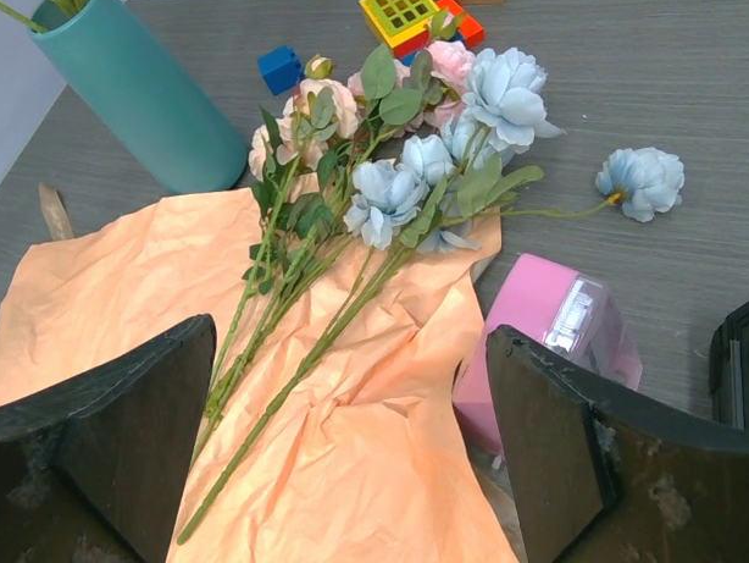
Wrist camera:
The pink box at x=554, y=303 is the target. Which way does the vase at x=120, y=69 have to move in the image to reach it, right or left? right
If the robot picked up the vase at x=120, y=69 and set it down at the pink box at x=554, y=303, would the object move farther from the camera or closer to the camera? closer
Is the vase at x=120, y=69 over 34 mm across? (yes/no) yes
To get the pink box at x=554, y=303 to the vase at x=120, y=69, which way does it have to go in the frame: down or up? up
